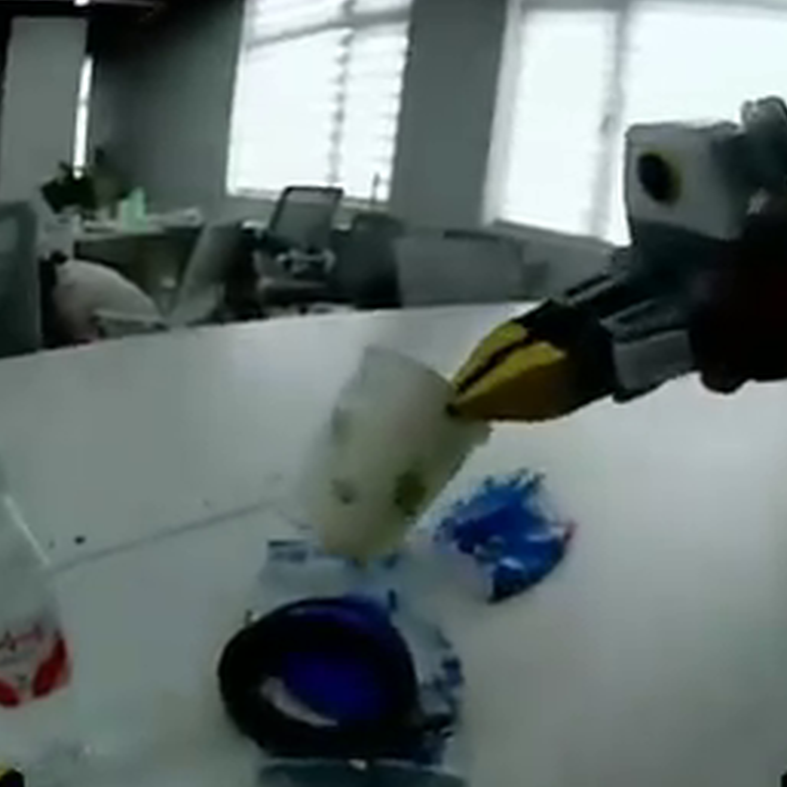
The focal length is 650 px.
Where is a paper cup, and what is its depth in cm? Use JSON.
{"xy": [387, 454], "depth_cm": 26.5}
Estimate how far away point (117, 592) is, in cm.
41.6
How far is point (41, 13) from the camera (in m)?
3.68
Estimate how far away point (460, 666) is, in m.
0.40
